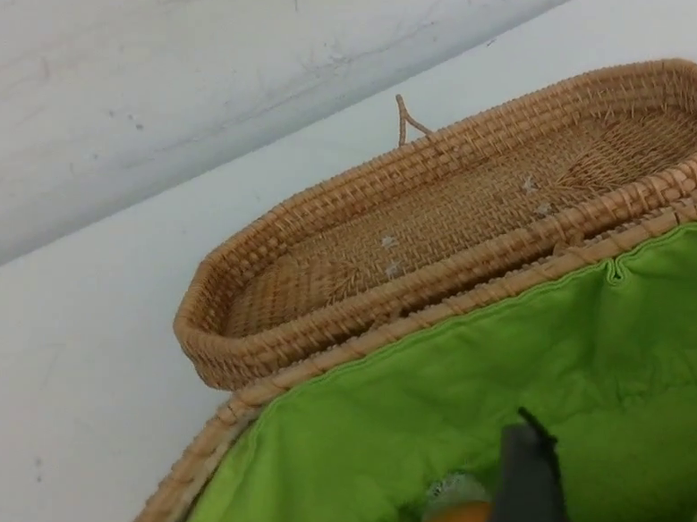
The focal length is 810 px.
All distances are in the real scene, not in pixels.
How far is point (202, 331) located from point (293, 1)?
0.282 meters

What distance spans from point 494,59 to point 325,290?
24.8cm

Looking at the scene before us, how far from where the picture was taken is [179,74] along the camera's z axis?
54.8 centimetres

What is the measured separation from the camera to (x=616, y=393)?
29.5cm

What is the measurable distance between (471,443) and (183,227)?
289 millimetres

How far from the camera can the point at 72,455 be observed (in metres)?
0.444

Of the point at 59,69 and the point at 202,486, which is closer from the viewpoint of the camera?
the point at 202,486

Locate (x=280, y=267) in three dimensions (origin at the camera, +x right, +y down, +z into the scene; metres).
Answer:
(-0.032, 0.003, 0.389)

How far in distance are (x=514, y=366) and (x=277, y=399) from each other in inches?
3.21

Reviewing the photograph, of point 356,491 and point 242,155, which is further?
point 242,155

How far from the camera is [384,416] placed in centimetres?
27.8

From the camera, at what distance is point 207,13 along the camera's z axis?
52.0 cm

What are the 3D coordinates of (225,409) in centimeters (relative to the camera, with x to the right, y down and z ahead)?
(-3.8, 4.6, 25.5)

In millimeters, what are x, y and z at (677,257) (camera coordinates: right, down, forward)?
(102, -1, 242)

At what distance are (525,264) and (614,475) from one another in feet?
0.279

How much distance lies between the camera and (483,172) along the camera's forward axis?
390 millimetres

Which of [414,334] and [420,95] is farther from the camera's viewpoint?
[420,95]

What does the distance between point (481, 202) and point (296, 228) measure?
0.093 metres

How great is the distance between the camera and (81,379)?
47.8cm

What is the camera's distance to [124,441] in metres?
0.436

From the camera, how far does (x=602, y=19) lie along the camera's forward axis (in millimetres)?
516
